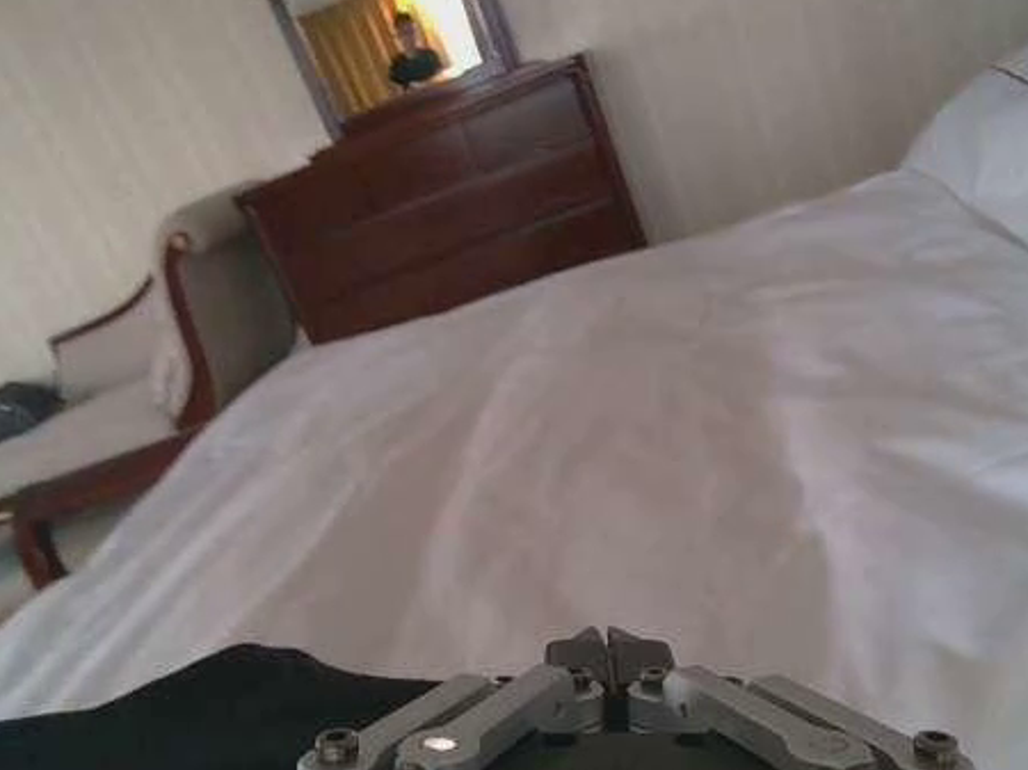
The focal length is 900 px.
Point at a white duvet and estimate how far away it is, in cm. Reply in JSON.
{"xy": [857, 444], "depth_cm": 55.4}
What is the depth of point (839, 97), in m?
2.897
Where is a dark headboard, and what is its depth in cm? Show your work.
Position in the image: (483, 190)
Edge pixels: (270, 254), (612, 144)
Size in pixels = √((612 - 270)² + (254 - 144)²) = 359 px
True size ≈ 111.1 cm
Distance from the camera = focal length · true size / size in pixels = 900 · 111.1 / 359 = 278.5 cm
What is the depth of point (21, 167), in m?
3.210
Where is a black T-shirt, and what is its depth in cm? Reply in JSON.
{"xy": [416, 67], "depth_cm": 294.3}
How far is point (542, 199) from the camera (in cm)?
265.9
